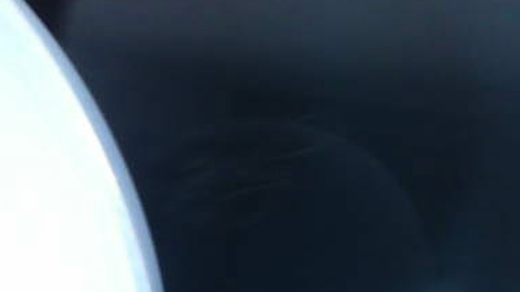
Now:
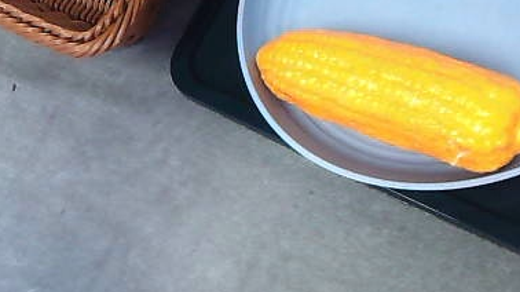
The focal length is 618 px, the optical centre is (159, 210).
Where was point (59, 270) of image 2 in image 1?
out of view
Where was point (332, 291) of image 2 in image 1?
out of view
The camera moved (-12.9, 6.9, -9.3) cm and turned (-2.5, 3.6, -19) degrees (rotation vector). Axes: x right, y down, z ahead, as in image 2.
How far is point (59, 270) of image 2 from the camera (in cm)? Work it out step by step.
In image 1: out of view, so can't triangulate
Estimated depth ≈ 39.0 cm
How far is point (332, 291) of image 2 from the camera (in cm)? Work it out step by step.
In image 1: out of view, so can't triangulate
Estimated depth ≈ 31.5 cm
